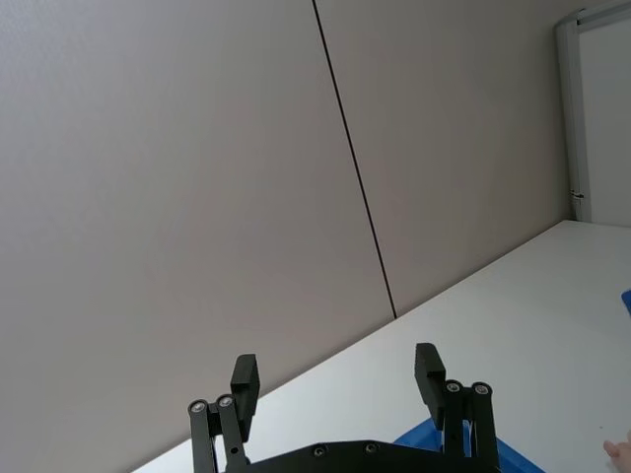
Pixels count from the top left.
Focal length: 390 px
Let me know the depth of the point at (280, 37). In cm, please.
47.4 cm.
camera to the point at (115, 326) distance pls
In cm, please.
43.7 cm.
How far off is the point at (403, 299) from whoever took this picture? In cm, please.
62.3 cm.
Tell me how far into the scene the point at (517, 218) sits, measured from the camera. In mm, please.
711 mm.
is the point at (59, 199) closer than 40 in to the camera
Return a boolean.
True
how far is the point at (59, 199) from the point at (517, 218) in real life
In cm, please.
70.7 cm.
